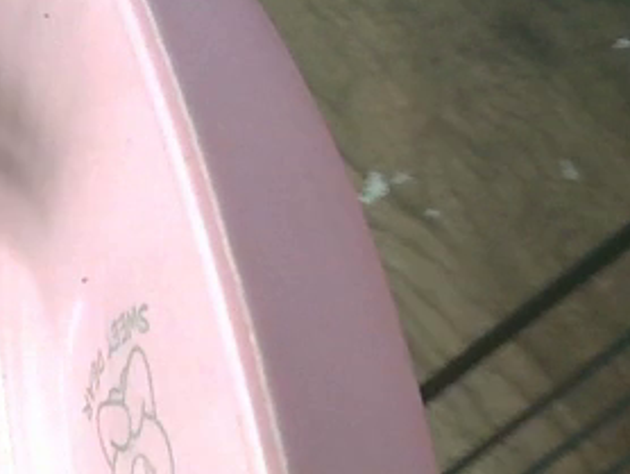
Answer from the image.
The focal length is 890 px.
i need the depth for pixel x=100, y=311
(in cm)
That's 16.5 centimeters.

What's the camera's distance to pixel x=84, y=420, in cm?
I'd say 17.5 centimeters.

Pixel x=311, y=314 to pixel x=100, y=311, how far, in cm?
Approximately 10.8 centimeters.

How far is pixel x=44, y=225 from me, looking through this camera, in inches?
Its depth is about 7.2 inches.

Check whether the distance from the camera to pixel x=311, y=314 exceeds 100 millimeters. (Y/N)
N

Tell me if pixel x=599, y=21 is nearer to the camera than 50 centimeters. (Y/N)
Y

